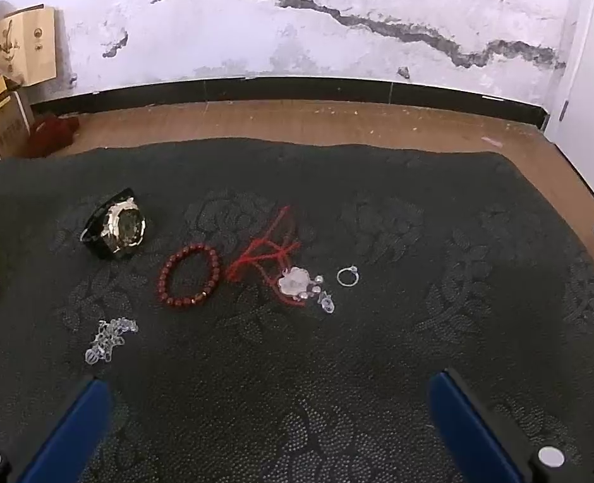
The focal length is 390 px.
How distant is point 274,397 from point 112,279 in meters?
0.189

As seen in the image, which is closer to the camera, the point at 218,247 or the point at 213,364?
the point at 213,364

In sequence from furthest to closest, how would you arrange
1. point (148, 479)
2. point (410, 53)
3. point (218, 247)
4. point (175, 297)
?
point (410, 53) → point (218, 247) → point (175, 297) → point (148, 479)

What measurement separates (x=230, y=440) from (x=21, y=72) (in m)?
1.678

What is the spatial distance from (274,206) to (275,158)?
0.093 meters

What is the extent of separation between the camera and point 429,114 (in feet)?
5.121

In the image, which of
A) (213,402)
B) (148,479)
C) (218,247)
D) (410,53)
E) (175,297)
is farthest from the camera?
(410,53)

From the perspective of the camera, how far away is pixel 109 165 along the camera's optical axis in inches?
18.39

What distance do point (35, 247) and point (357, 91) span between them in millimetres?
1470

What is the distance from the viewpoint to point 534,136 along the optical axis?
5.039ft

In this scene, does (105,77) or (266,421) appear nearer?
(266,421)

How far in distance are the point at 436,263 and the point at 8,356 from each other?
1.352 feet

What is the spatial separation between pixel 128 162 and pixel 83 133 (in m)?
1.249

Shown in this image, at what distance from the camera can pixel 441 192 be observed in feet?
1.441

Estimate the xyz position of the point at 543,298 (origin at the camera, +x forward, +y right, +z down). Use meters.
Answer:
(0.328, 0.248, 0.052)

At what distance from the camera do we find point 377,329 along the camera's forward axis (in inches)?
12.03

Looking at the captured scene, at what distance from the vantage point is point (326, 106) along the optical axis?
155.6 centimetres

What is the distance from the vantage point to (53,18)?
1176 millimetres

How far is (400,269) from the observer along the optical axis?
1.153 feet

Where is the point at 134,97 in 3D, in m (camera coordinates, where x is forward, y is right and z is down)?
(1.540, -0.713, -0.655)

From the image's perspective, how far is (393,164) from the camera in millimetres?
476

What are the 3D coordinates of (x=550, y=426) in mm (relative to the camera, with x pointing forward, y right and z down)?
(236, 208, 143)
